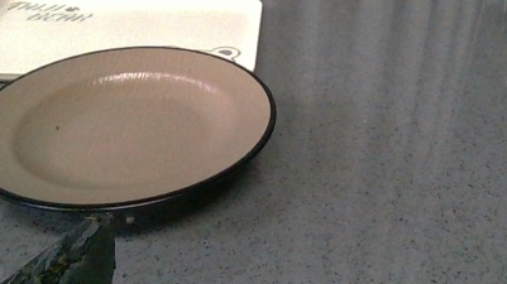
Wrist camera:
Q: If a curtain were drawn across the photo starting from the right edge, would the beige plate at column 119, row 129 be hidden before the centre is?
A) no B) yes
A: A) no
Q: Which half of the picture (left or right) would you mask so that the part of the beige plate at column 119, row 129 disappears?
A) left B) right
A: A) left
